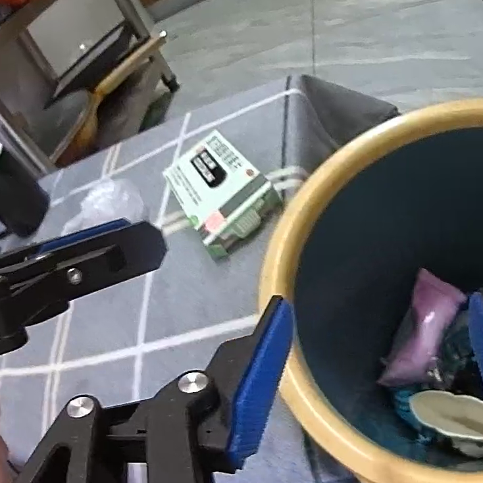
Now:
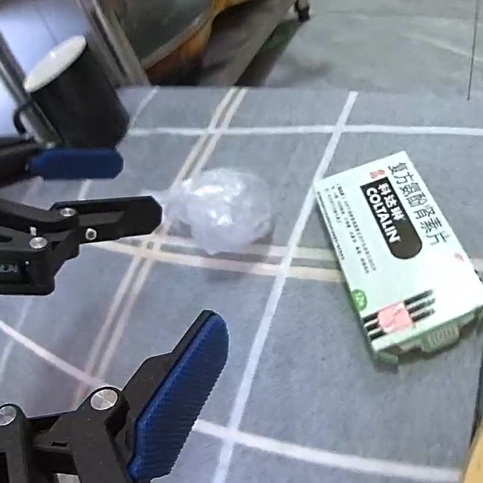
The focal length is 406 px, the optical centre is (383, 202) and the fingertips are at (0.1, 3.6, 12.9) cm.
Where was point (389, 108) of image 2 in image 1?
[211, 112]
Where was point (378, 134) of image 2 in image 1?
[206, 130]
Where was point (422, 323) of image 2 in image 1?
[230, 216]
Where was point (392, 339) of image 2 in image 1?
[214, 234]
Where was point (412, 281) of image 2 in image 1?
[223, 196]
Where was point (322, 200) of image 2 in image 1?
[169, 179]
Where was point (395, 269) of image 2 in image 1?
[212, 195]
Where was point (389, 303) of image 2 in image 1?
[210, 215]
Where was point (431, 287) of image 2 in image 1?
[233, 194]
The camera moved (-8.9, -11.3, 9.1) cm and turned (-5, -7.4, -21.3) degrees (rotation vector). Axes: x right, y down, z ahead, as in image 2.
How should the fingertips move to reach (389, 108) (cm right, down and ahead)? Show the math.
Match in image 1: (211, 112)
Lens distortion: too large to triangulate
Estimated depth ≈ 33.9 cm
Right of the camera ≈ 0.5 cm
Down from the camera ≈ -8.0 cm
From the fingertips = (right, down, depth) - fingertips = (0.5, -8.0, 33.9) - (0.1, 3.6, 12.9) = (0.4, -11.6, 21.0) cm
Between the fingers? no
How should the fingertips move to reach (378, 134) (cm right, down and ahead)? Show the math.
Match in image 1: (206, 130)
Lens distortion: too large to triangulate
Estimated depth ≈ 32.1 cm
Right of the camera = (x - centre x) · depth / focal length = (378 - 383) · 32.1 / 406 = -0.4 cm
Down from the camera = (y - centre y) · depth / focal length = (134 - 202) · 32.1 / 406 = -5.4 cm
From the fingertips = (right, down, depth) - fingertips = (-0.4, -5.4, 32.1) - (0.1, 3.6, 12.9) = (-0.5, -9.0, 19.2) cm
Between the fingers? no
